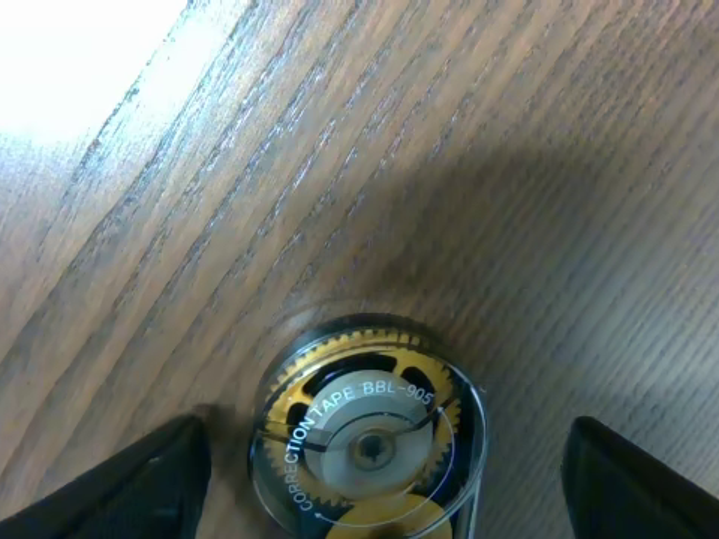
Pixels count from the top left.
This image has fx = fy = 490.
Tell me how far into the scene the spot at column 77, row 38 sits, measured from the camera. A rough figure will do.
Answer: 8 cm.
Point to the tape. Don't guess: give "N/A" if it isn't shown.
Answer: column 366, row 427
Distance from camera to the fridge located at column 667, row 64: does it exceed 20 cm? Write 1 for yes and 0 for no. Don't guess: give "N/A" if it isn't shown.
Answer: N/A
Tell me the distance from the camera to the spot at column 501, row 439. A rough figure will do.
Answer: 12 cm.
